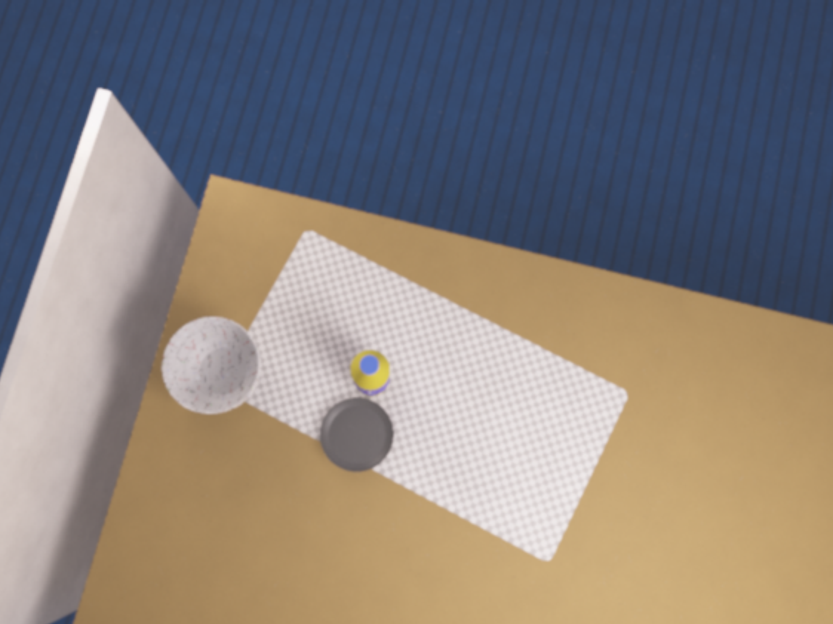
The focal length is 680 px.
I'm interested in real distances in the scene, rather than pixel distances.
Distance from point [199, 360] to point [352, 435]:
0.31 m
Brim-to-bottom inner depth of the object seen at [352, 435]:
0.01 m
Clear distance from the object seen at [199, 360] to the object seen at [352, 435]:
0.14 m
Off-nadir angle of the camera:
13°
